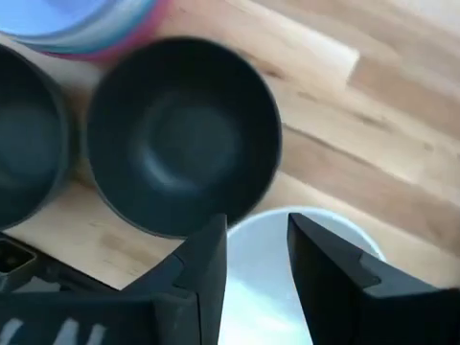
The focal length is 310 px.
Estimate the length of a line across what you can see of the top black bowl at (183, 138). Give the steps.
Real size ≈ 15.1 cm
Edges: (89, 161), (277, 110)
Apparent size = √((277 - 89)² + (161 - 110)²) = 195 px
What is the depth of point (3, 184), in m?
0.292
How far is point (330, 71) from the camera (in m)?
0.291
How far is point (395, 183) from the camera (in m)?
0.295
